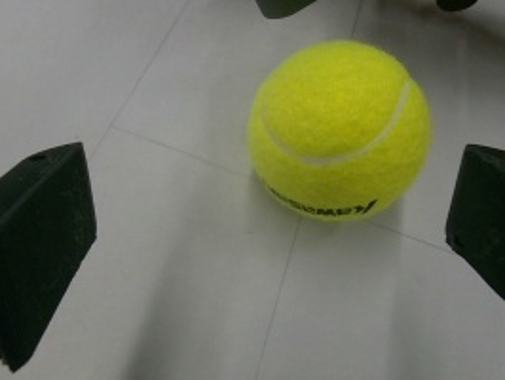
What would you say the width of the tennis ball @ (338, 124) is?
Approximately 2.5in

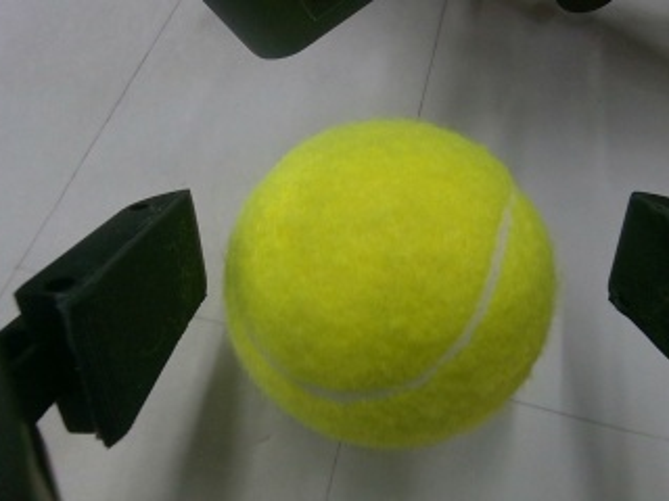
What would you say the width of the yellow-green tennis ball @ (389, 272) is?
Approximately 2.4in

